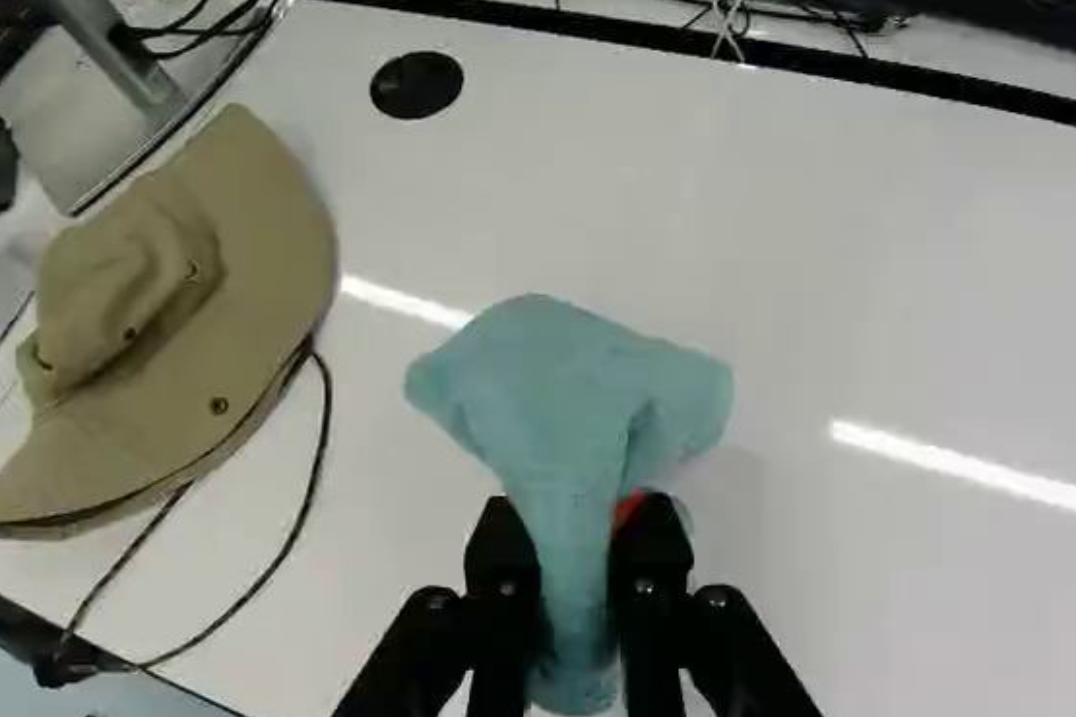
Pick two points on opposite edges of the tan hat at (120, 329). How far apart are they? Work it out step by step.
Physical size ≈ 18.1 cm
Endpoints: (52, 239), (218, 459)
Size in pixels = √((218 - 52)² + (459 - 239)²) = 276 px
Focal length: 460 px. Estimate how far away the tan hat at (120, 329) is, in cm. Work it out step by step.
Depth = focal length · physical size / size in pixels = 460 · 18.1 / 276 = 30.2 cm
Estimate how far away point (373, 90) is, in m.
0.43
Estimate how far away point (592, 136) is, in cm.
40.0
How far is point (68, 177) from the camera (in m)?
0.40
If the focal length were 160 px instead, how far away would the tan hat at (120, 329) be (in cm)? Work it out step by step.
Depth = focal length · physical size / size in pixels = 160 · 18.1 / 276 = 10.5 cm
